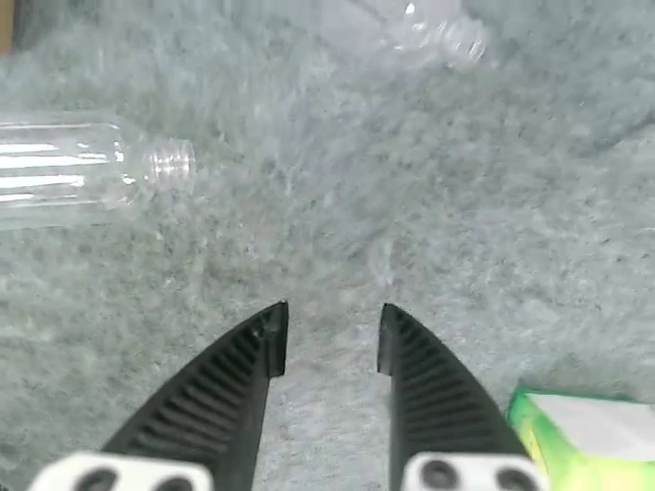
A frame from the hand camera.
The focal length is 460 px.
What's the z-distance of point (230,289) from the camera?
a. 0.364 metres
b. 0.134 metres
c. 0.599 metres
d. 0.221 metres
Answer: d
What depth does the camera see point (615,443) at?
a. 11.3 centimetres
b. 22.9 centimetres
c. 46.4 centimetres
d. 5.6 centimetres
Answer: b
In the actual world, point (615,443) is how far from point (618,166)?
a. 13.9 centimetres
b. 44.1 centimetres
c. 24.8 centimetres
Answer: a
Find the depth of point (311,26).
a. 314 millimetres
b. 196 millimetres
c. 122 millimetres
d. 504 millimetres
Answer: b
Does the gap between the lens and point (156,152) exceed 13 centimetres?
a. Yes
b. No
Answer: a
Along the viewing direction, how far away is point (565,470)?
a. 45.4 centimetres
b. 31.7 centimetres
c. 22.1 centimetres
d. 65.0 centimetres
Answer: c
